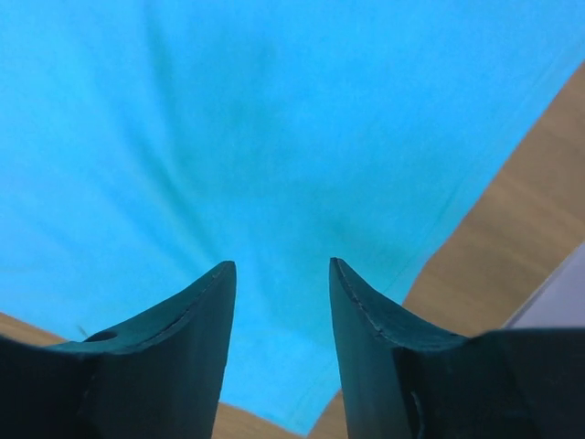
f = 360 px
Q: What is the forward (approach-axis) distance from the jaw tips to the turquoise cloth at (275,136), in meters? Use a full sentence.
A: Along where the gripper points, the separation between its tips and the turquoise cloth at (275,136) is 0.090 meters.
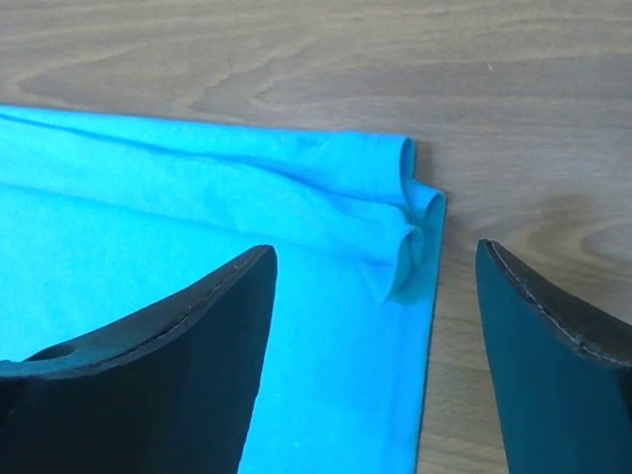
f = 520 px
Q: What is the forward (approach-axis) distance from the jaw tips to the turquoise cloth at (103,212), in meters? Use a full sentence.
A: Along where the gripper points, the separation between its tips and the turquoise cloth at (103,212) is 0.093 meters.
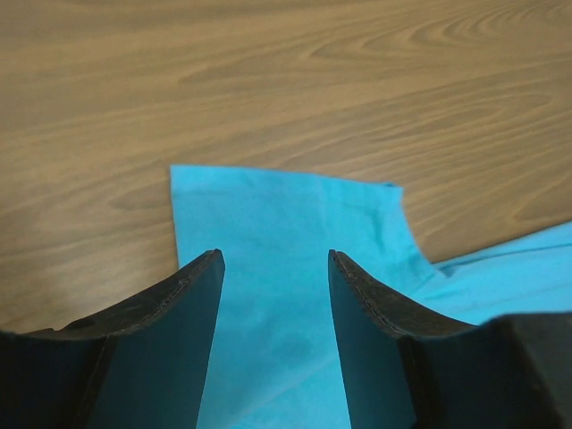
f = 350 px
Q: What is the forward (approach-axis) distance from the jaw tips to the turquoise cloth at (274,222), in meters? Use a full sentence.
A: Along where the gripper points, the separation between its tips and the turquoise cloth at (274,222) is 0.069 meters.
